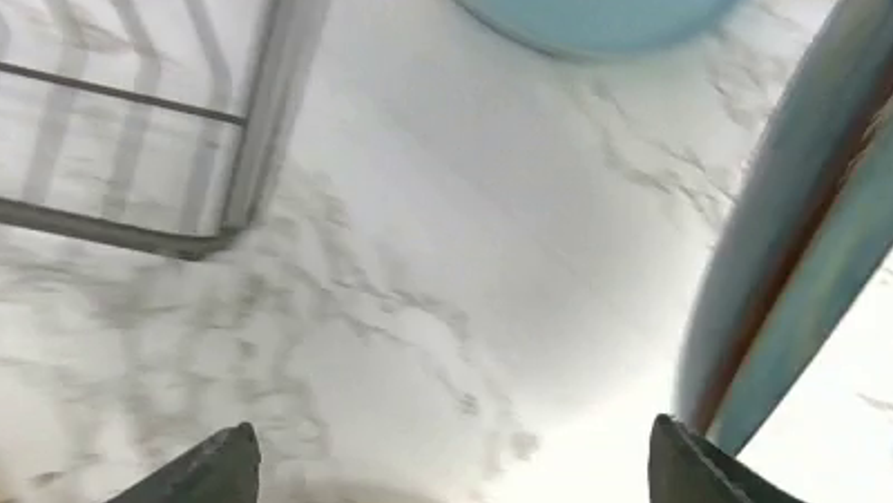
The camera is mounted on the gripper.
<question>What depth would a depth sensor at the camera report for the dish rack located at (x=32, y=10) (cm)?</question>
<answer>37.8 cm</answer>
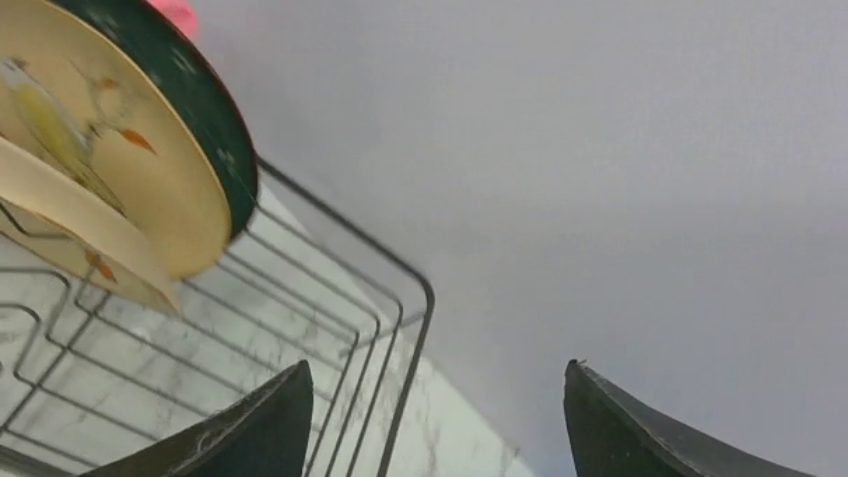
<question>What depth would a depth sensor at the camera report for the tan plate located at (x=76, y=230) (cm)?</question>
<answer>23.5 cm</answer>
